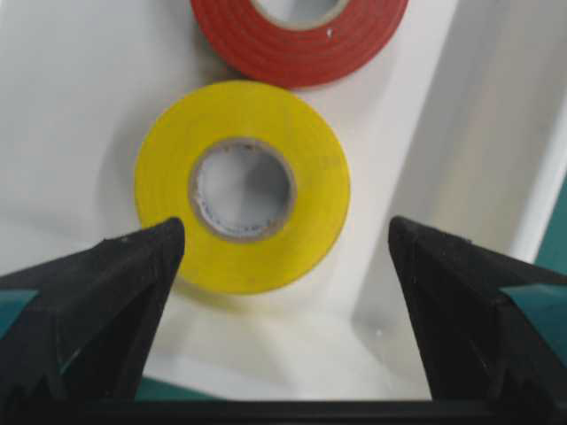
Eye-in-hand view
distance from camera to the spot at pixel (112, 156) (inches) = 8
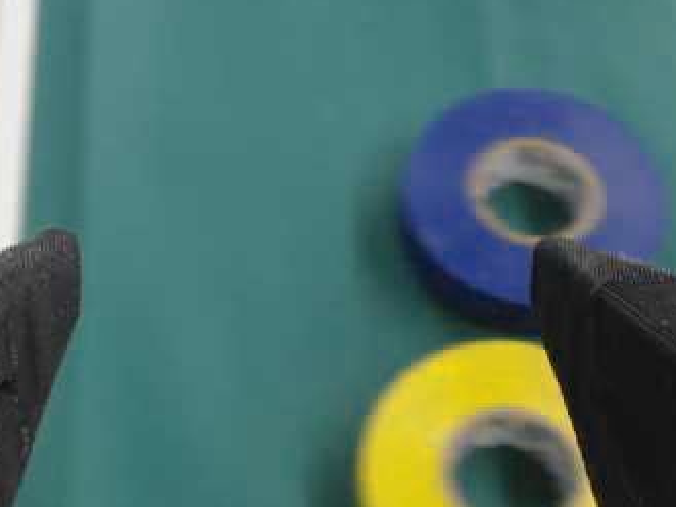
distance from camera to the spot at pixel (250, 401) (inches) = 14
